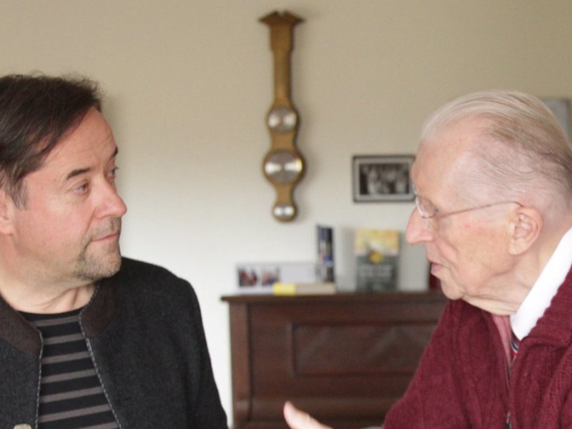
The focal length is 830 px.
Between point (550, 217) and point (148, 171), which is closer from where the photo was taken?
point (550, 217)

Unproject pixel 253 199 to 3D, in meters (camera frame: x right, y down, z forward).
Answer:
(-0.18, -0.09, 4.62)

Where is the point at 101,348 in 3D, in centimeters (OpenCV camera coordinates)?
(-38, 28, 172)

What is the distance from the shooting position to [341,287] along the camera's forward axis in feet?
15.1

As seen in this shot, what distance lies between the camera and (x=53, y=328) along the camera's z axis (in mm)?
1698

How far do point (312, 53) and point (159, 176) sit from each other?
1086 millimetres

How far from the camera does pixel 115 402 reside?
66.5 inches

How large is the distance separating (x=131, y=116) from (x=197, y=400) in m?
2.95

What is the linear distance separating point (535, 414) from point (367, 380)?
273 centimetres

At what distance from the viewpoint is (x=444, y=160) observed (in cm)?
156

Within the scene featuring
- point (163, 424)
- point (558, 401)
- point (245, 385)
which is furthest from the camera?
point (245, 385)

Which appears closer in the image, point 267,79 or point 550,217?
point 550,217

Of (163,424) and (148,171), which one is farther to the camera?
(148,171)

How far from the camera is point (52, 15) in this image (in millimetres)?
4625

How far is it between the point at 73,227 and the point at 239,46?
3.10 meters

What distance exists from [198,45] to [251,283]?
4.41ft

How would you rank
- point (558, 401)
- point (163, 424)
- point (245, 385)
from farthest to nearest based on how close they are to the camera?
1. point (245, 385)
2. point (163, 424)
3. point (558, 401)

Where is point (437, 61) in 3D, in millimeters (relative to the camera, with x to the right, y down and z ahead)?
(835, -843, 4578)

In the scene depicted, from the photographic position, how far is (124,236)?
466 cm

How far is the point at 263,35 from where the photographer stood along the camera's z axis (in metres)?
4.59

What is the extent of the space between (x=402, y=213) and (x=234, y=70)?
1.22m

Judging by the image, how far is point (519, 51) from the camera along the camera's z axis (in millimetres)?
4574

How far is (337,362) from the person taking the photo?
4.17 meters
